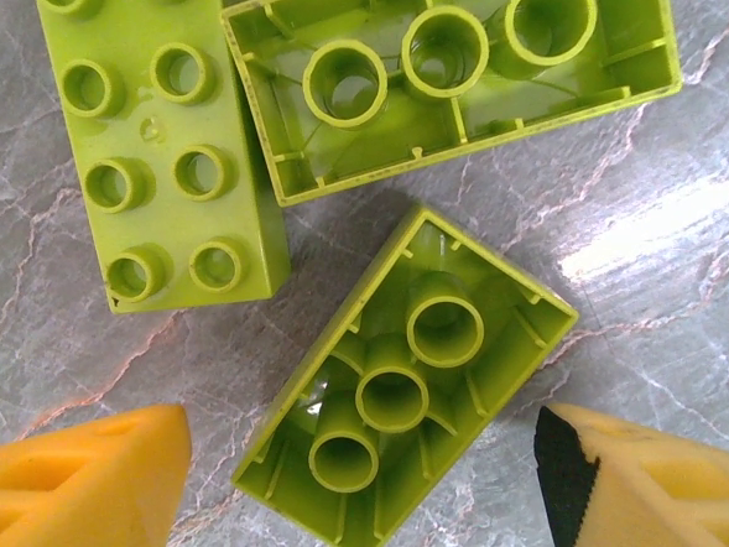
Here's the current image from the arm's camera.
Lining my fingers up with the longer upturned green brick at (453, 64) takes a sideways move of 0.018 m to the right.
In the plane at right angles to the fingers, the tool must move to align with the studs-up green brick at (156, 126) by 0.034 m to the left and 0.055 m up.
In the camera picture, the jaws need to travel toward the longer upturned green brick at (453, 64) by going up.
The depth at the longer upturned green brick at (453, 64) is 0.092 m.
